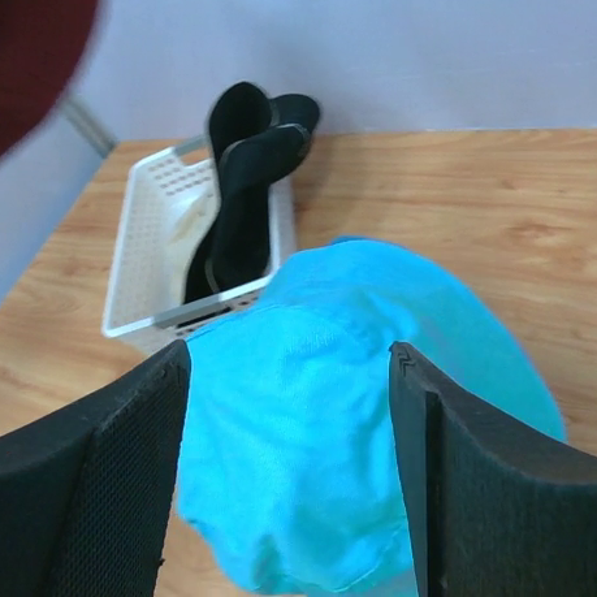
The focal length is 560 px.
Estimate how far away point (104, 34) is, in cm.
78.9
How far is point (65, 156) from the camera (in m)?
0.953
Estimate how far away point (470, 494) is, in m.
0.075
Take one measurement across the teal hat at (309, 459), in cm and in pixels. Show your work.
Actual size ≈ 21.4 cm
Opposite edges: (214, 555), (474, 294)
Apparent size = √((474 − 214)² + (555 − 294)²) = 368 px
